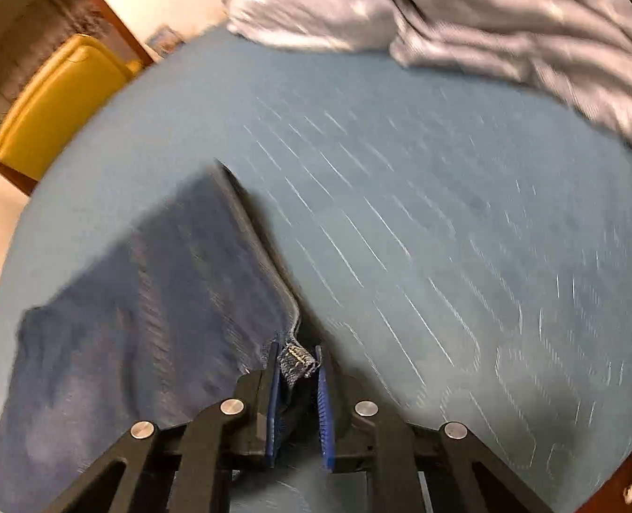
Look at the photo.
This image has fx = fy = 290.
Which one is more in the foreground, the point at (550, 304) or the point at (521, 202)?
point at (550, 304)
What's the range from the camera to the point at (438, 319)? I need it in mm. Number only.
134
i need the depth for the point at (366, 266)
I need it in mm. Number only.
162
How far does the camera sit from the point at (121, 174)? I need it in mm. Number only.
365
